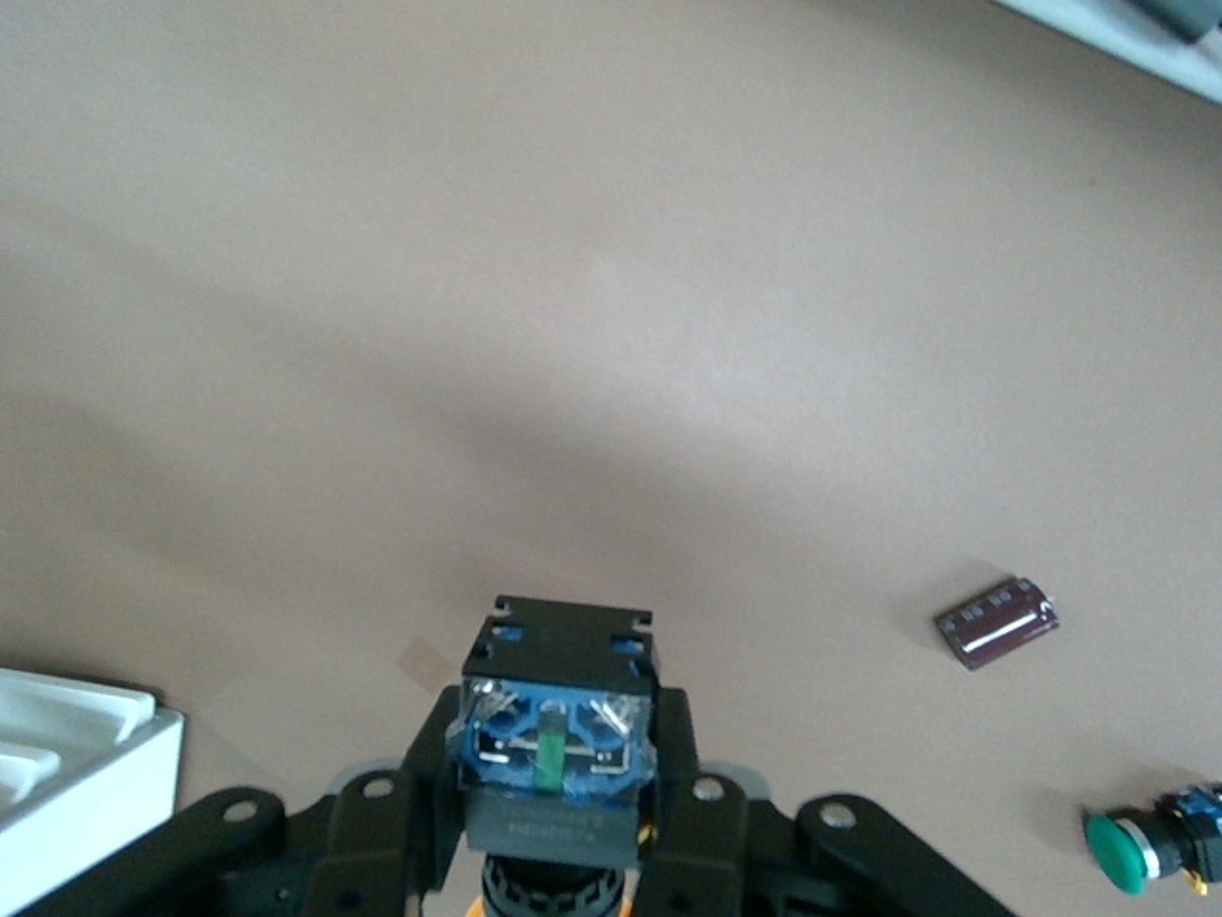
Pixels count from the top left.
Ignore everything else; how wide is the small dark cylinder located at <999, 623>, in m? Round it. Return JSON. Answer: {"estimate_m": 0.03}
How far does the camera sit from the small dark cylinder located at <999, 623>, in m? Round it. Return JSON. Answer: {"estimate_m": 0.38}
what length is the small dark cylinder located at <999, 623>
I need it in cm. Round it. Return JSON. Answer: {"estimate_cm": 6}
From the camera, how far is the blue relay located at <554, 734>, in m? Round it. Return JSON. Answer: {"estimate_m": 0.14}
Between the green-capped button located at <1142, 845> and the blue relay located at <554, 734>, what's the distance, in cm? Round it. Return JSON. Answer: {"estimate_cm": 41}
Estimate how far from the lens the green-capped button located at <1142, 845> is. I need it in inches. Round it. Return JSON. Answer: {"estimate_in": 15}
